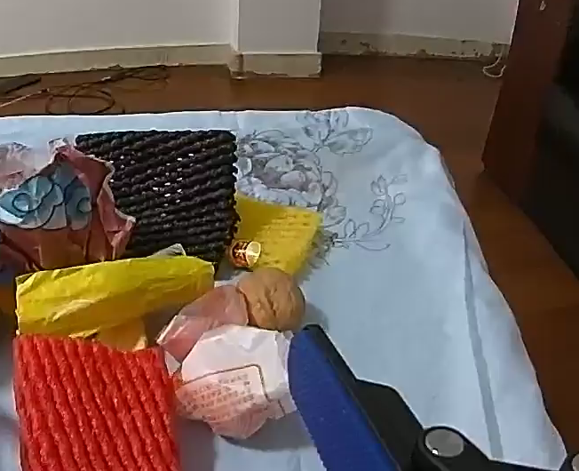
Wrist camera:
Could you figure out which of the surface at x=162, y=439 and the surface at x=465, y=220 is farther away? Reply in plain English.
My answer is the surface at x=465, y=220.
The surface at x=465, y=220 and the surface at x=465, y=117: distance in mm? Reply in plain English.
~1467 mm
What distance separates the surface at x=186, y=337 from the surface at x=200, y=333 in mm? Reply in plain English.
Close to 7 mm.
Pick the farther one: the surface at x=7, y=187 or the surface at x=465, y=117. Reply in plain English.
The surface at x=465, y=117 is the farther one.
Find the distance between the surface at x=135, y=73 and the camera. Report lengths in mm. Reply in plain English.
Roughly 1660 mm.
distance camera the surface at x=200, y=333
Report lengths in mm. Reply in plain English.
I'd say 233 mm.
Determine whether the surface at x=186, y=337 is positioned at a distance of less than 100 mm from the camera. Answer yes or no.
no
